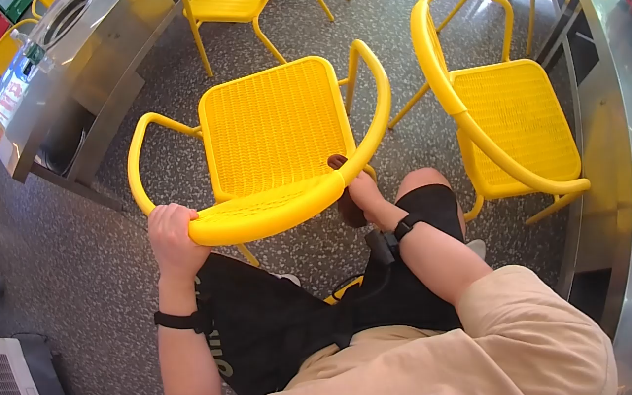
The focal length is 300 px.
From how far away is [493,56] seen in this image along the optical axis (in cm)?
130.5

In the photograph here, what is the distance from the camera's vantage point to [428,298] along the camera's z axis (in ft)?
1.752

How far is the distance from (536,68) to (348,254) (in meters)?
0.960

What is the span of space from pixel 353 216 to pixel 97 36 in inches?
43.17

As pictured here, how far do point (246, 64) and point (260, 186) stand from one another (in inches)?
37.00

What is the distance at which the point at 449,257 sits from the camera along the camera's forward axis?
439mm

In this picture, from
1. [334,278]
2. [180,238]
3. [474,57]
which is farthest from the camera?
[474,57]

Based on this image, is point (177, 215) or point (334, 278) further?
point (334, 278)

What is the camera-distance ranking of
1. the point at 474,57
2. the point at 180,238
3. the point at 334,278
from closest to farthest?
the point at 180,238
the point at 334,278
the point at 474,57

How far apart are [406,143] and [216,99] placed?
0.772 meters

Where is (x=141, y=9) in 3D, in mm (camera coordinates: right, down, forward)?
(-718, -730, 903)

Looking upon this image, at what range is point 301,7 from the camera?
150.7 centimetres

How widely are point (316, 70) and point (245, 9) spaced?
1.584 ft

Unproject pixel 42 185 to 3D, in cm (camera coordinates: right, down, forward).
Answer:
(-184.5, 2.2, 143.8)

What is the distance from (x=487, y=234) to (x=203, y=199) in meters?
1.200

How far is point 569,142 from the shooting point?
0.707 metres

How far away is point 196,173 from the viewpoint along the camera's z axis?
128.5cm

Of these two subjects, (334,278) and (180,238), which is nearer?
(180,238)

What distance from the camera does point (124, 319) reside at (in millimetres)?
1109

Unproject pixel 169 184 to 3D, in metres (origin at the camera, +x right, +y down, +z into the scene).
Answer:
(-0.671, -0.040, 1.284)

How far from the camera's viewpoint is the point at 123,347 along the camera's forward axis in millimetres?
1071

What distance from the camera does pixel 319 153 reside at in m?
0.789
